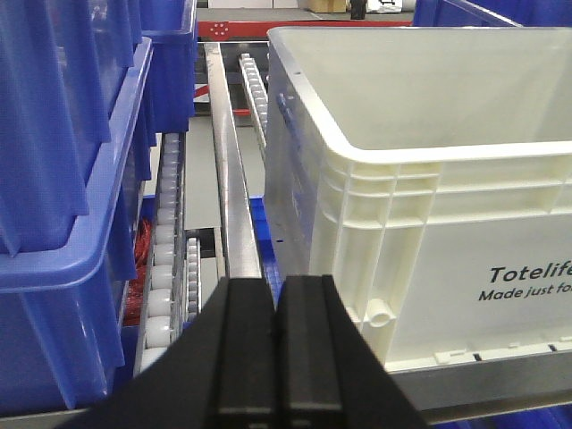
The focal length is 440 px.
By my estimate, the surface at x=536, y=20 is 32.8 inches from the camera.
The surface at x=467, y=115 lies at roughly 21.4 inches from the camera.
The z-distance from the camera to the surface at x=13, y=214 is 9.5 inches.
The distance from the camera to the surface at x=428, y=81 is 20.0 inches.
In terms of distance to the camera, between the surface at x=503, y=243 and the surface at x=183, y=220 the larger belongs to the surface at x=183, y=220.
The depth at the surface at x=271, y=164 is 20.8 inches.
The estimated distance from the surface at x=13, y=214 to the surface at x=536, y=20 is 36.7 inches.
